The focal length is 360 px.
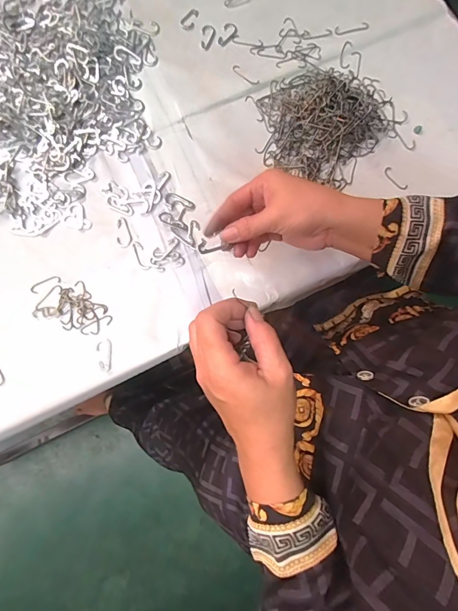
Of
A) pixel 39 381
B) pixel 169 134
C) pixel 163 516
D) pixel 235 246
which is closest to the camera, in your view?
pixel 235 246

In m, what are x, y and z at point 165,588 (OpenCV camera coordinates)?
(-0.186, 0.823, 1.063)

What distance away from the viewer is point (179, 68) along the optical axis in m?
0.48

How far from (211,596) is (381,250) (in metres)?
1.20

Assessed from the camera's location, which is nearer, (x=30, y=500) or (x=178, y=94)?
(x=178, y=94)

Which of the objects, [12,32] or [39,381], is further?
[12,32]

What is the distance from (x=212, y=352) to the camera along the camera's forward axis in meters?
0.25

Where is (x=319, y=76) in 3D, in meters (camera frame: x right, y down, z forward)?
(0.115, -0.292, 0.460)

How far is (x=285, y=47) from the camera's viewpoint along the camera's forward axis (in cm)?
48.1

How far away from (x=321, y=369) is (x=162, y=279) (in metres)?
0.21

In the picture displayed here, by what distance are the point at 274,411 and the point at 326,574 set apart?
12.2 centimetres

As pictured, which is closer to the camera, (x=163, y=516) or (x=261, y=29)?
(x=261, y=29)

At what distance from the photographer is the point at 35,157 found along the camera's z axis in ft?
1.44

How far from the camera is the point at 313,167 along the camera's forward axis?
440 mm

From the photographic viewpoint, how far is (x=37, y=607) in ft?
3.60

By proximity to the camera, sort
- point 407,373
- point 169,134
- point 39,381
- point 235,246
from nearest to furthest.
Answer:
point 407,373, point 235,246, point 39,381, point 169,134

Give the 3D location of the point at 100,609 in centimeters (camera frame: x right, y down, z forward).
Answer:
(-37.9, 89.9, 107.7)

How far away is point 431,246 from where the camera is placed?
0.32 meters

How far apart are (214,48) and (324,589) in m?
0.59

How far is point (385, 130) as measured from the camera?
0.46m

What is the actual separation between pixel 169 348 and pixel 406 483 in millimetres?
256

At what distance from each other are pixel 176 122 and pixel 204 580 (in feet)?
4.02

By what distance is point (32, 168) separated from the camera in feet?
1.44
